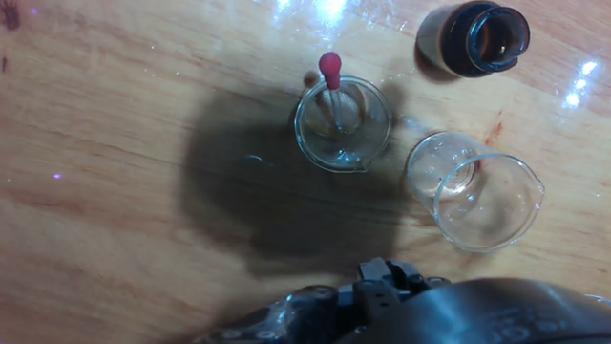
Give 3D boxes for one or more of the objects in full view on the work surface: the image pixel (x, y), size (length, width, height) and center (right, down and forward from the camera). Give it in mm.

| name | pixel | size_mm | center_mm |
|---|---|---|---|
| clear glass beaker | [482, 199] | [138, 89, 69] | [166, 14, 390] |

